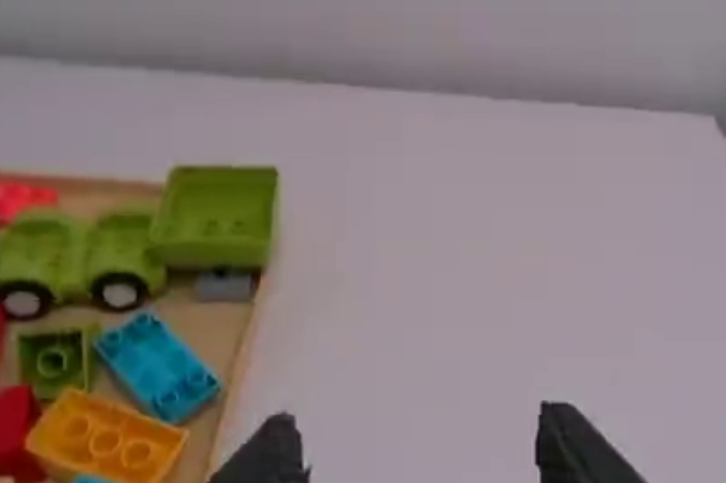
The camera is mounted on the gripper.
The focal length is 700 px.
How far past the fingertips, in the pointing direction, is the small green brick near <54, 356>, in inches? 7.7
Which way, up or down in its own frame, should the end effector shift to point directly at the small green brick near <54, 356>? down
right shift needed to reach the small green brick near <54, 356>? No.
